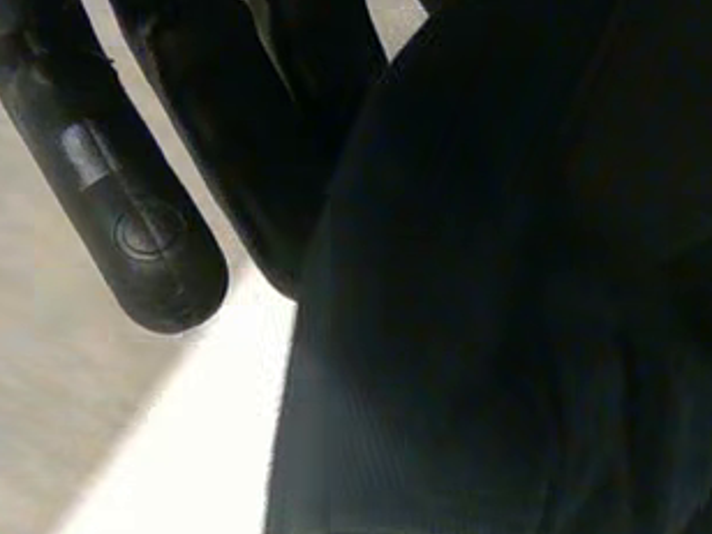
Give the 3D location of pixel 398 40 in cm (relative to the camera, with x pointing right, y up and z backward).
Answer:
(3.5, 18.0, -73.1)

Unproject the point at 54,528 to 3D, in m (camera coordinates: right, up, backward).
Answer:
(-0.232, -0.202, -0.703)

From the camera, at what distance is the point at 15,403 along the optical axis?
0.679 metres

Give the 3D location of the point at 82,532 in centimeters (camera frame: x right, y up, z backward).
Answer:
(-19.8, -19.4, -66.0)

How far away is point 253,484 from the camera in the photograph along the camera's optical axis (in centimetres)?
49.3

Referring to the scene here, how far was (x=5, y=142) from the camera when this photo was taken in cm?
64.4

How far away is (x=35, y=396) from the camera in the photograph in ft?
2.241

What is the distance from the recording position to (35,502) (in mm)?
697

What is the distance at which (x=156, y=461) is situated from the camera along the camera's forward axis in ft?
2.061

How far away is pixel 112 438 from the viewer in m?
0.707

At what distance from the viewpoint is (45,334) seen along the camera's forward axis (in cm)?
67.8

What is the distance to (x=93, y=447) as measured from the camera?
0.704 metres
